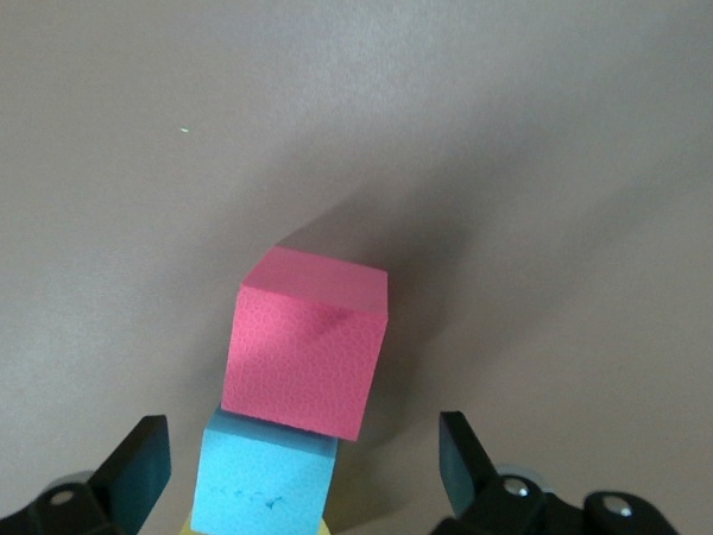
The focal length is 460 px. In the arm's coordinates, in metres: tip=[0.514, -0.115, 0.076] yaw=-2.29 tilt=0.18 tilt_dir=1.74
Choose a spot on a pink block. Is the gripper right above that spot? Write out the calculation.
Pink block: pixel (310, 320)
Going straight down, the gripper lands at: (315, 382)
Offset right in the image ≈ -0.002 m
Offset up in the image ≈ 0.028 m
Image right, in the arm's axes = (cos(yaw), sin(yaw)) = (cos(-2.29), sin(-2.29)) = (-0.659, -0.752)
Image up, in the arm's axes = (-sin(yaw), cos(yaw)) = (0.752, -0.659)
Move = offset right × image right + offset up × image up = -0.002 × (-0.659, -0.752) + 0.028 × (0.752, -0.659) = (0.022, -0.017) m
Target = tip + move = (0.514, -0.115) + (0.022, -0.017) = (0.536, -0.132) m
Distance to move = √(0.022² + (-0.017)²) = 0.028 m
Lined up (within 0.02 m)? 0.028 ≥ 0.02, so no
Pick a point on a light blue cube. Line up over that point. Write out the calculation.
Light blue cube: pixel (265, 472)
Going straight down, the gripper lands at: (315, 382)
Offset right in the image ≈ -0.024 m
Offset up in the image ≈ -0.046 m
Image right, in the arm's axes = (cos(yaw), sin(yaw)) = (cos(-2.29), sin(-2.29)) = (-0.659, -0.752)
Image up, in the arm's axes = (-sin(yaw), cos(yaw)) = (0.752, -0.659)
Move = offset right × image right + offset up × image up = -0.024 × (-0.659, -0.752) + (-0.046) × (0.752, -0.659) = (-0.019, 0.048) m
Target = tip + move = (0.514, -0.115) + (-0.019, 0.048) = (0.495, -0.067) m
Distance to move = √((-0.019)² + 0.048²) = 0.052 m
Lined up before the move (within 0.02 m)? 0.052 ≥ 0.02, so no
